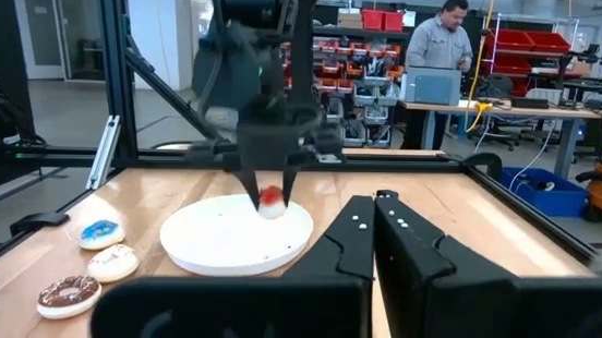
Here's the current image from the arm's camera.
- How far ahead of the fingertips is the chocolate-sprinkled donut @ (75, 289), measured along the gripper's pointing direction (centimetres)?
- 16.7 cm
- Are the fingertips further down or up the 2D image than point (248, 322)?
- up
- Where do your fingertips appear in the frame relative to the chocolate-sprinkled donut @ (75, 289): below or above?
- above
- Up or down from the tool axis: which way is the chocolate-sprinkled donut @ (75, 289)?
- down
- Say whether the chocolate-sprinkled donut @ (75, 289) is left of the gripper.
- yes
